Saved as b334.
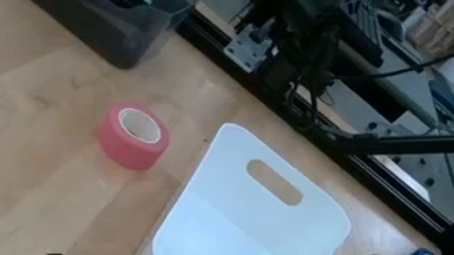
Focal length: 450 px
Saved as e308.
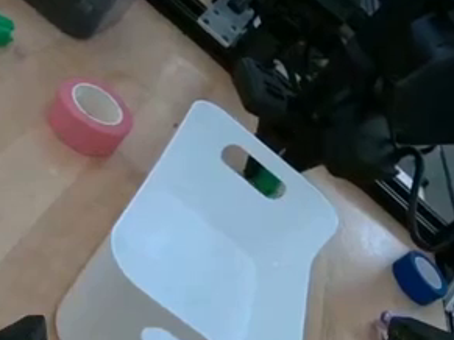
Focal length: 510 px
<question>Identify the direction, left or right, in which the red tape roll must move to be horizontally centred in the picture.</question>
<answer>right</answer>
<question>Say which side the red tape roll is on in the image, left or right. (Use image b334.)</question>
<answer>left</answer>
